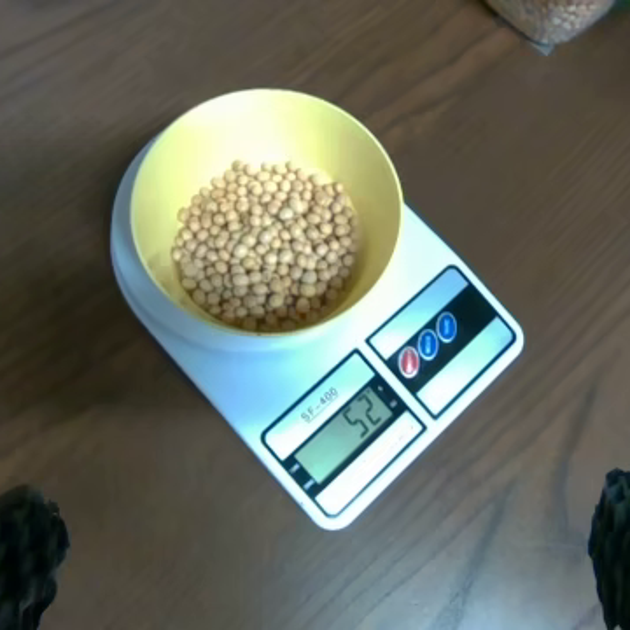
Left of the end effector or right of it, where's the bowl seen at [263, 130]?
Pretty sure it's left.

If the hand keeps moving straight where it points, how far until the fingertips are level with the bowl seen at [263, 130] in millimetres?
The bowl seen at [263, 130] is 223 mm ahead.

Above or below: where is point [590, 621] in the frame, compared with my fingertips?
Point [590, 621] appears below the fingertips in the frame.

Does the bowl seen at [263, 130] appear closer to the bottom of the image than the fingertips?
No.

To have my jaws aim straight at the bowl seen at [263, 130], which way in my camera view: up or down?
Shift up, then it points at the bowl seen at [263, 130].

